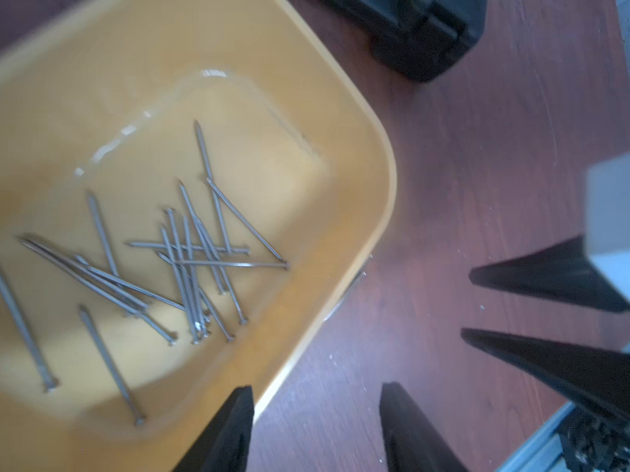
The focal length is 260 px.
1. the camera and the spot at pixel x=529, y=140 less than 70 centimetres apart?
yes
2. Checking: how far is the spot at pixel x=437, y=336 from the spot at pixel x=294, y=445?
16.0 centimetres
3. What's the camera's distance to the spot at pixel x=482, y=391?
27.6 centimetres
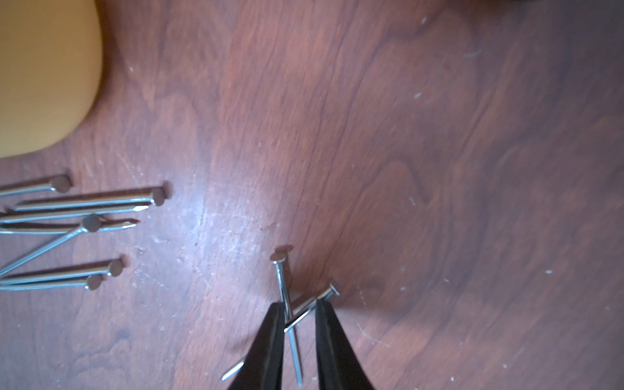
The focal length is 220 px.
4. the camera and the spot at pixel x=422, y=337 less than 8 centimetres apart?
no
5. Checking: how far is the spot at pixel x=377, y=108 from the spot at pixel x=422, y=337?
9.8 centimetres
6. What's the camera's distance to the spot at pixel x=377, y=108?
7.6 centimetres
